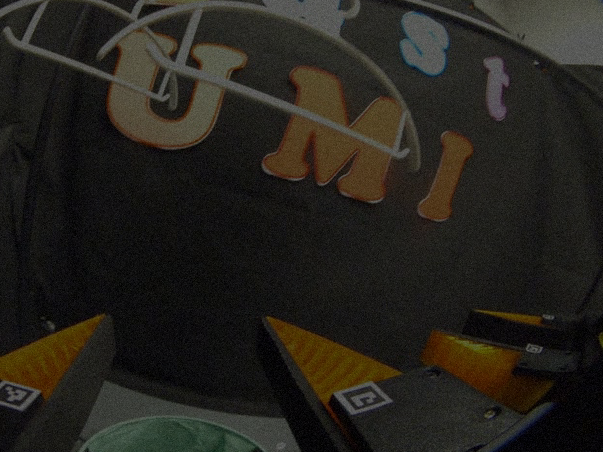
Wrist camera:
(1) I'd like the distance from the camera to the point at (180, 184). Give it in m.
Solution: 0.678
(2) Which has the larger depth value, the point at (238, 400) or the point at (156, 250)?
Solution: point at (238, 400)
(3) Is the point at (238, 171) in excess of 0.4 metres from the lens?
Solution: Yep.
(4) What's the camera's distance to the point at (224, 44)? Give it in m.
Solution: 0.584
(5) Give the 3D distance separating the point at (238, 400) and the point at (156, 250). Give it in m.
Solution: 0.731
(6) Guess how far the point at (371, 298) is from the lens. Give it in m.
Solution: 0.925
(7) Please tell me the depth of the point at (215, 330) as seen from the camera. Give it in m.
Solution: 0.835
